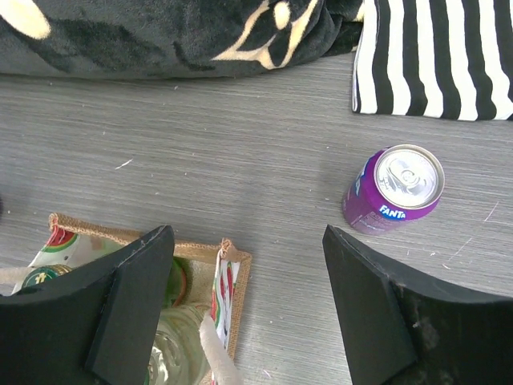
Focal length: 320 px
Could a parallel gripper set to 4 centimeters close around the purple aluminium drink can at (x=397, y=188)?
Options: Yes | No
No
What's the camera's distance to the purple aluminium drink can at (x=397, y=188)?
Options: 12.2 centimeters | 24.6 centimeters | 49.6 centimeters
24.6 centimeters
